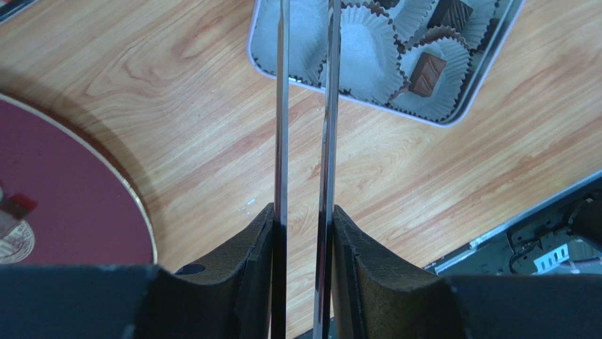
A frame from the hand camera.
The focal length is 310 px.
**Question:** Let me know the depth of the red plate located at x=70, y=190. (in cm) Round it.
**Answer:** ~28 centimetres

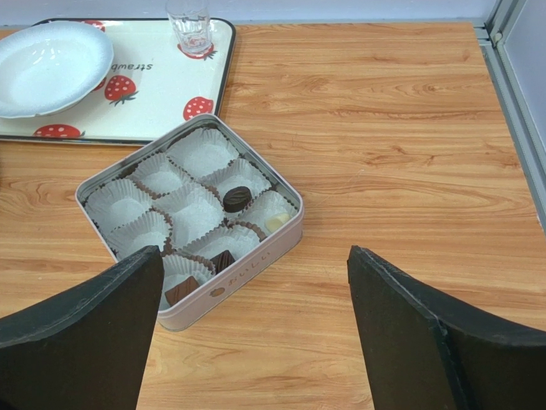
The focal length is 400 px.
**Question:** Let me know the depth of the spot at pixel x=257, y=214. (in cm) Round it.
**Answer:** ~44 centimetres

